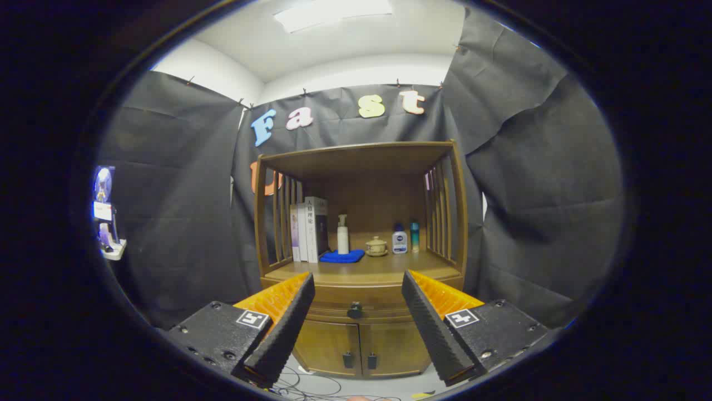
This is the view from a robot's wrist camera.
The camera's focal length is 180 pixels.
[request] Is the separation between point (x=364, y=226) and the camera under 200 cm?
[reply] Yes
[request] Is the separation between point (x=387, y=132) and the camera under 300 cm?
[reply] Yes
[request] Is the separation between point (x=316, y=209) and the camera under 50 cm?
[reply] No
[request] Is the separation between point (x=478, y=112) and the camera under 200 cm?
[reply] Yes
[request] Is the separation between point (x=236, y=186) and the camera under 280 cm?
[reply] Yes
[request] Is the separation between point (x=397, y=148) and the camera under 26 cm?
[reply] No
